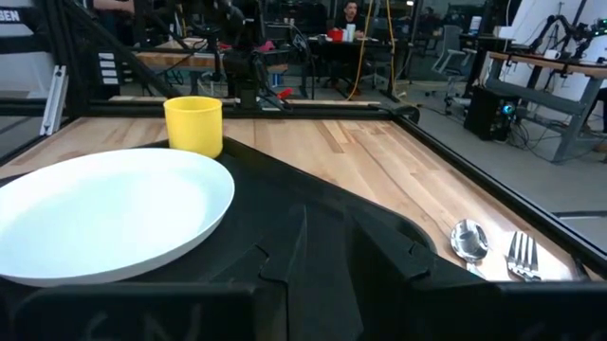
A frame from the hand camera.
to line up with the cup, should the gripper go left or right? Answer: left
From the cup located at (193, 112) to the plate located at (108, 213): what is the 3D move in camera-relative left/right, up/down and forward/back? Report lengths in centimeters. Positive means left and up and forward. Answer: (6.8, -13.7, -9.3)
